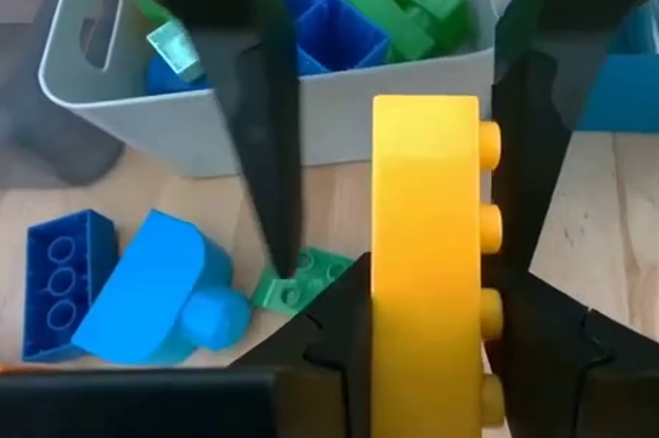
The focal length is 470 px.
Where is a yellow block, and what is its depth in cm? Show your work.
Pixel: (420, 239)
Edges: (370, 267), (480, 266)
Apparent span = sqrt((480 - 370)^2 + (267 - 266)^2) = 110 px
Real span ≈ 2.0 cm
Distance from the camera = focal length * real span / apparent span = 470 * 2.0 / 110 = 8.5 cm
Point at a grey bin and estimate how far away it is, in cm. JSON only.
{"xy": [348, 125], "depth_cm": 20.4}
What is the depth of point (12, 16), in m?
0.310
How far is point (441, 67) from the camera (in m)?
0.170
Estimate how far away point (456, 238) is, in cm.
8.5
